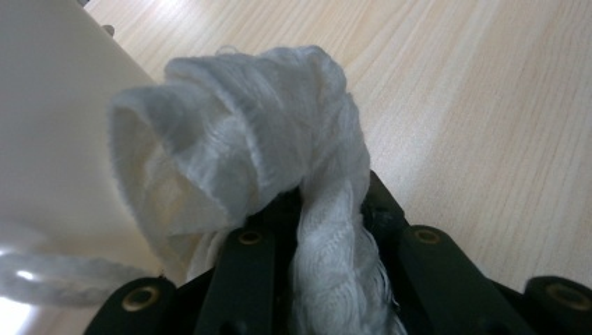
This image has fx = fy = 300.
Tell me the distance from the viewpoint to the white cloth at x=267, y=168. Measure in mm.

It's about 74 millimeters away.

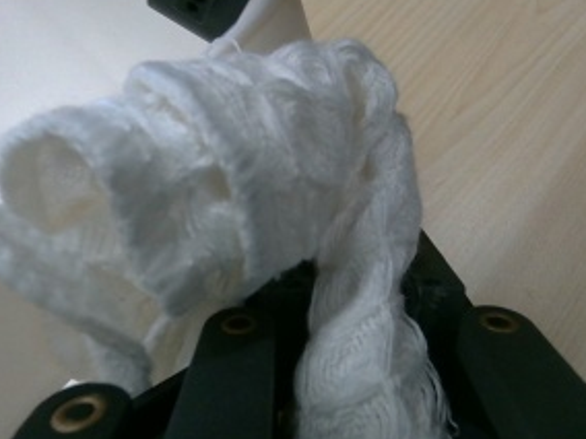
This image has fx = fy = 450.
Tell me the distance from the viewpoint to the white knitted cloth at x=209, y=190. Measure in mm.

It's about 70 millimeters away.

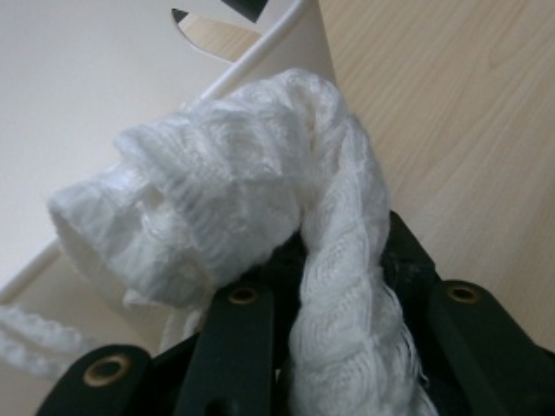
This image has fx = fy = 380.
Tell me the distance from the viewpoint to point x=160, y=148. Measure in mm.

It's about 76 millimeters away.

